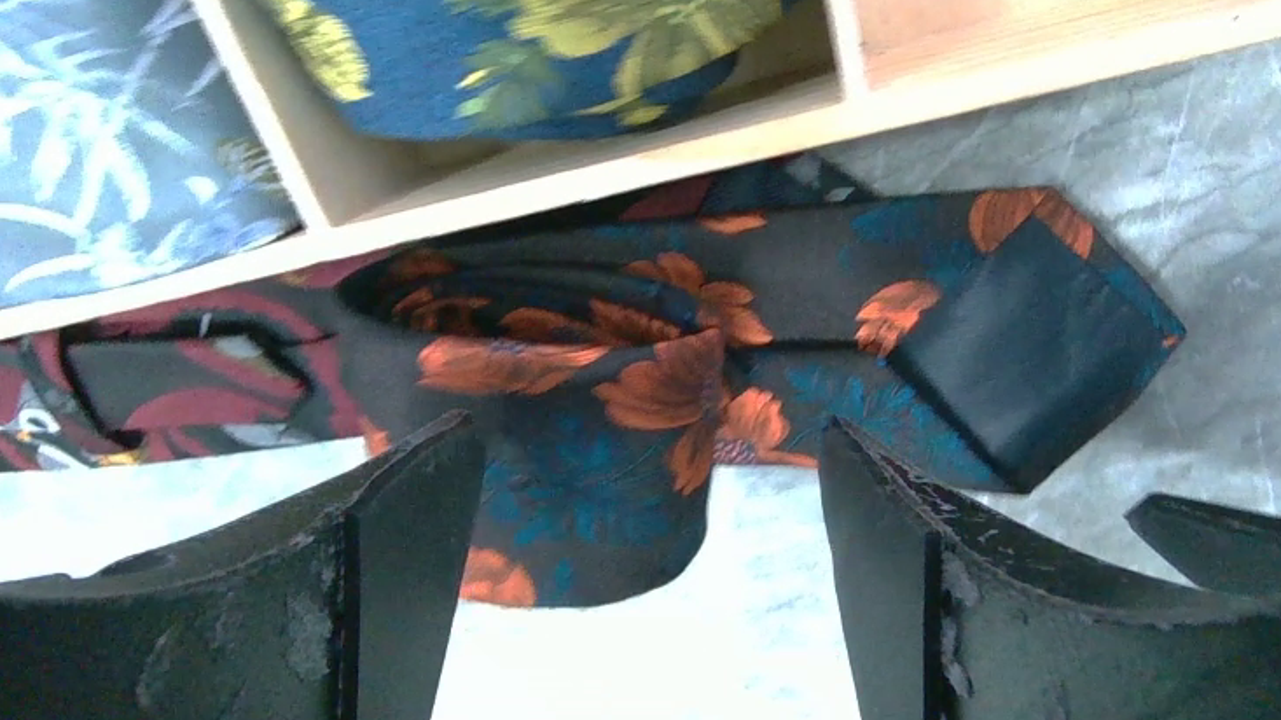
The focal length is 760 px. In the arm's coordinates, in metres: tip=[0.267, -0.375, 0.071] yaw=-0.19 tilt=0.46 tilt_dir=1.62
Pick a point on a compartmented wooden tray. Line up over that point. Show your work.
Compartmented wooden tray: pixel (977, 11)
Going straight down, the gripper lands at: (652, 413)
Error right in the image ≈ 0.062 m
Error up in the image ≈ 0.075 m
Image right, in the arm's axes = (cos(yaw), sin(yaw)) = (cos(-0.19), sin(-0.19)) = (0.982, -0.189)
Image up, in the arm's axes = (-sin(yaw), cos(yaw)) = (0.189, 0.982)
Move = error right × image right + error up × image up = 0.062 × (0.982, -0.189) + 0.075 × (0.189, 0.982) = (0.075, 0.062) m
New position = tip + move = (0.267, -0.375) + (0.075, 0.062) = (0.342, -0.313) m
Length of the move = √(0.075² + 0.062²) = 0.097 m
Already lined up (within 0.02 m)? 0.097 ≥ 0.02, so no
